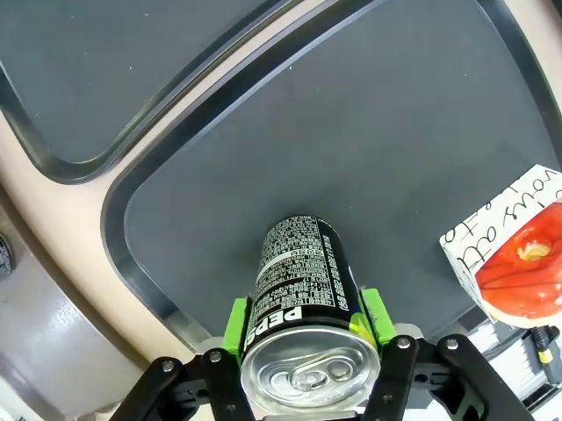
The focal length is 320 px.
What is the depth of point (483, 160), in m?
0.19
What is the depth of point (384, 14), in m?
0.16
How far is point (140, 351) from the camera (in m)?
0.26
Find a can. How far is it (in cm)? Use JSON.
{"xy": [311, 360], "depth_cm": 9.8}
